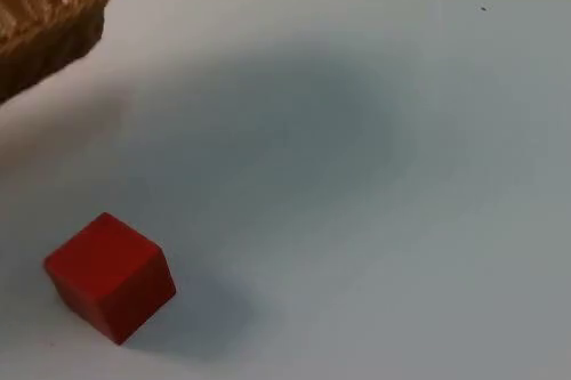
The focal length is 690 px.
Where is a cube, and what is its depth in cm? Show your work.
Location: (109, 274)
Edge pixels: (74, 235), (151, 316)
Apparent size = sqrt((151 - 74)**2 + (316 - 235)**2) = 112 px
Physical size ~ 6.8 cm
Distance from the camera = focal length * physical size / apparent size = 690 * 6.8 / 112 = 41.9 cm
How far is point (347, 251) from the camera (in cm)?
47.9
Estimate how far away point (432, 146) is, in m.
0.550
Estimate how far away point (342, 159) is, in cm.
54.0
